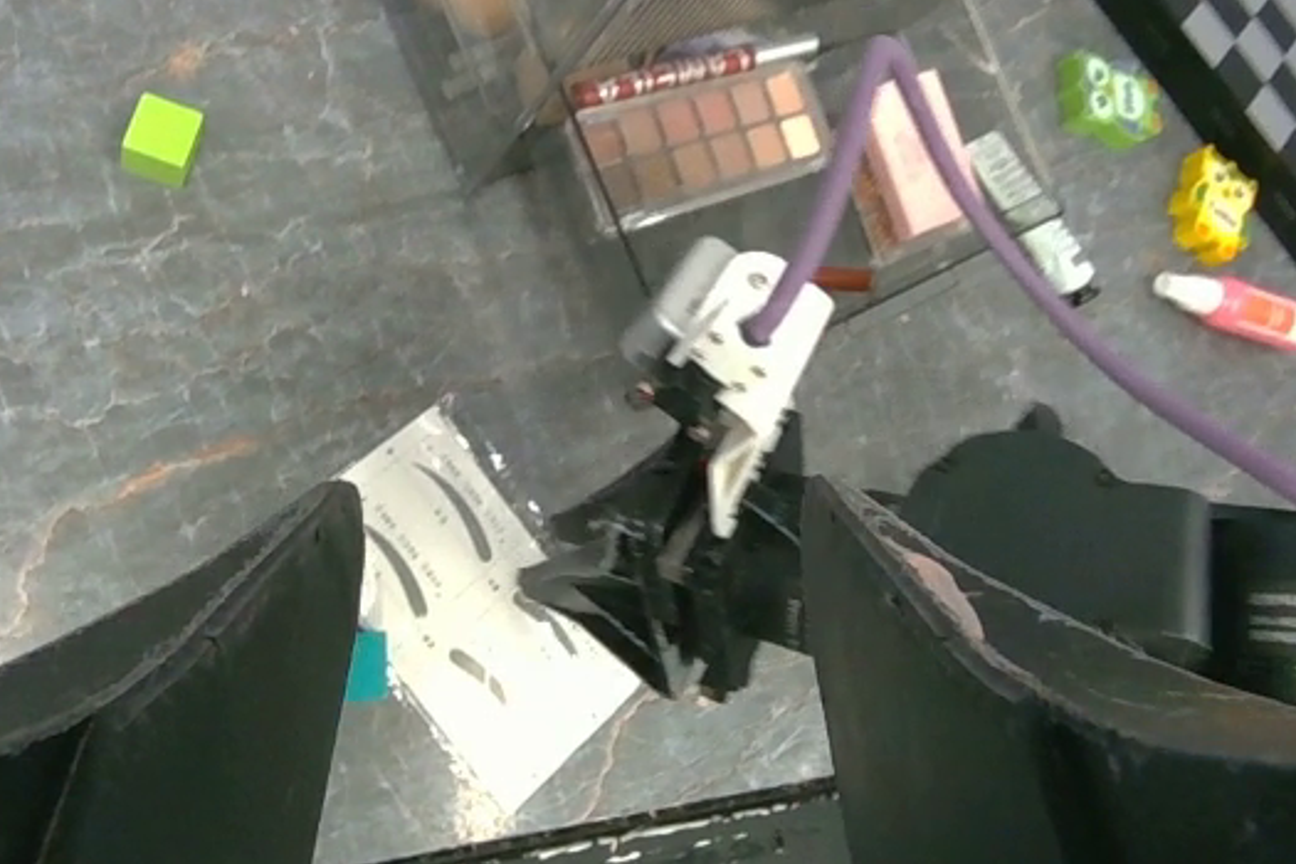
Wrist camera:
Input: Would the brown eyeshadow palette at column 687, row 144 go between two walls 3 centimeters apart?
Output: no
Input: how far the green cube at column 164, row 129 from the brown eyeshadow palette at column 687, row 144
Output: 21.7 centimeters
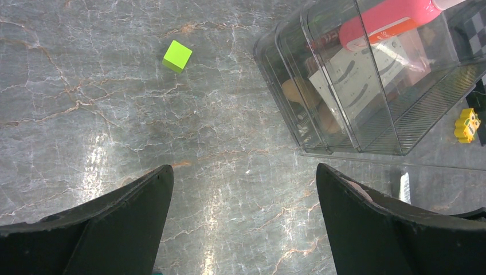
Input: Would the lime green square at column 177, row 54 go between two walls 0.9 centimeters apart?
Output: no
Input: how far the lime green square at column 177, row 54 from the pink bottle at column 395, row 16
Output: 21.7 centimeters
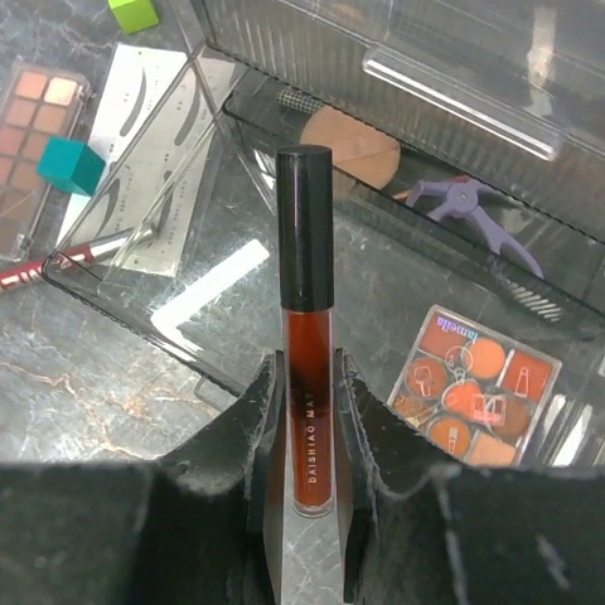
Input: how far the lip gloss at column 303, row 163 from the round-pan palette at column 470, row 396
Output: 17.0 centimeters
